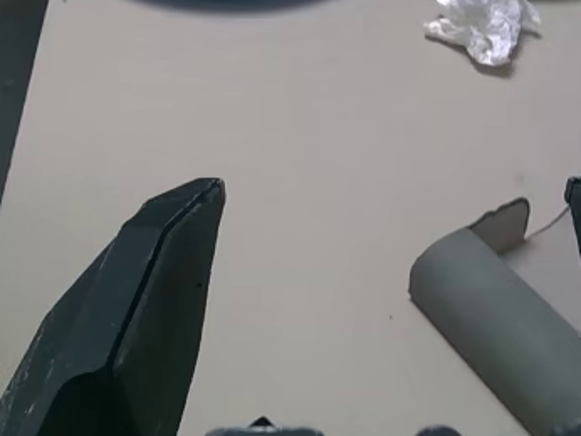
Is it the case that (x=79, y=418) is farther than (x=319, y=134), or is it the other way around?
(x=319, y=134)

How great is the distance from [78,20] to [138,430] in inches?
12.33

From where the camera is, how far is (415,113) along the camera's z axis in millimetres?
305

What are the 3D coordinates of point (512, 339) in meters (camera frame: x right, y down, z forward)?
(0.065, 0.035, 0.194)

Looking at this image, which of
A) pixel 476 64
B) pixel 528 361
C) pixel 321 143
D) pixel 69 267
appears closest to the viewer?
pixel 528 361

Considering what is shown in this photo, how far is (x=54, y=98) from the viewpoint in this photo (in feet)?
0.989

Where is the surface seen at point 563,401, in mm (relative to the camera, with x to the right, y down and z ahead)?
(73, 49, 179)

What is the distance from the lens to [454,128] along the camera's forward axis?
0.977 feet

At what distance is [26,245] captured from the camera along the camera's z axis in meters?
0.239

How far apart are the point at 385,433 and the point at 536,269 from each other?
8.5 cm

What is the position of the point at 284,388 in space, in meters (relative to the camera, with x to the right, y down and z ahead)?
(-0.001, 0.050, 0.204)

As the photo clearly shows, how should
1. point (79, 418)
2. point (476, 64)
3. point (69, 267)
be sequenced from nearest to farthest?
point (79, 418) < point (69, 267) < point (476, 64)

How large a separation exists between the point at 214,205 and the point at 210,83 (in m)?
0.212

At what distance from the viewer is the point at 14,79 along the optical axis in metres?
1.621

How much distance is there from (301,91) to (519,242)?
12.7 cm

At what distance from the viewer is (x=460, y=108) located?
0.309m

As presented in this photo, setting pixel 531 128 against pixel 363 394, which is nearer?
pixel 363 394

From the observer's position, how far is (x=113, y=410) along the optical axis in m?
0.082

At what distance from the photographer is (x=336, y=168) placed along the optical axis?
0.276 m

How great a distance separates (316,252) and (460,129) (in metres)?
0.102

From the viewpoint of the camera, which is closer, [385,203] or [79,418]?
[79,418]

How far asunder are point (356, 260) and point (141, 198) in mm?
86

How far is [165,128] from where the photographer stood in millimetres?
290
